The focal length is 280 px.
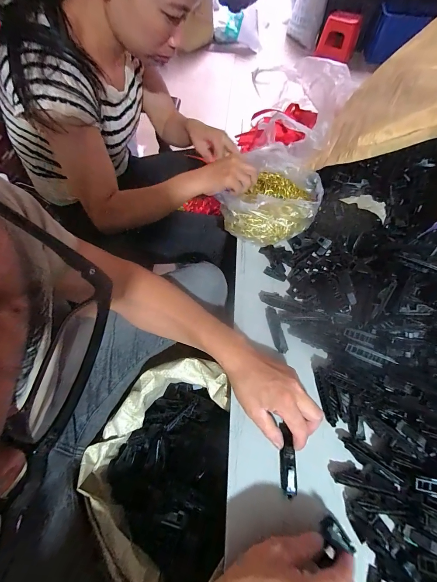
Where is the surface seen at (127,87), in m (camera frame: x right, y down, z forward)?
(-0.192, -0.431, 0.582)

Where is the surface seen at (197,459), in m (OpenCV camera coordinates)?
(-0.039, 0.311, 0.508)

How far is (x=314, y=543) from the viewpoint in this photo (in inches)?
12.04

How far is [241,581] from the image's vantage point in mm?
266

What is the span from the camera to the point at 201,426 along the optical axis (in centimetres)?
53.5

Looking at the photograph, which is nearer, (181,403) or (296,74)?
(181,403)

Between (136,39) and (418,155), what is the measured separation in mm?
543

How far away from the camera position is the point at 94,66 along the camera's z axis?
45.4cm

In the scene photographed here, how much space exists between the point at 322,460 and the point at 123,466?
14.34 inches

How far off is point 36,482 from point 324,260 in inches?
23.94

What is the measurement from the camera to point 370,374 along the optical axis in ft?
1.35

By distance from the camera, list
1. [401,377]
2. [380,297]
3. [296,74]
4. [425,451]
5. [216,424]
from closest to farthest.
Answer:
[425,451], [401,377], [380,297], [216,424], [296,74]

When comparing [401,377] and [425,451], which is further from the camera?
[401,377]

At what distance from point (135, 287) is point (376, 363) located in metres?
0.39

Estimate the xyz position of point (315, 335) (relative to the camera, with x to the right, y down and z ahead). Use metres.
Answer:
(0.161, 0.073, 0.456)

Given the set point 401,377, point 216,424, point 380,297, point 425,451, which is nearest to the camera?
point 425,451

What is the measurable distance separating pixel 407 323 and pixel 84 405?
0.55 m

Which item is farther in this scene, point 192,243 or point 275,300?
point 192,243

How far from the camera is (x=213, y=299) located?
53.2 centimetres

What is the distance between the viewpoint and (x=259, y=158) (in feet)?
1.88

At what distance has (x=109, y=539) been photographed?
405 millimetres

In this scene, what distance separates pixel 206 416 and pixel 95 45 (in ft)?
2.34

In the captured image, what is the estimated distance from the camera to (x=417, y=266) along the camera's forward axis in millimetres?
452
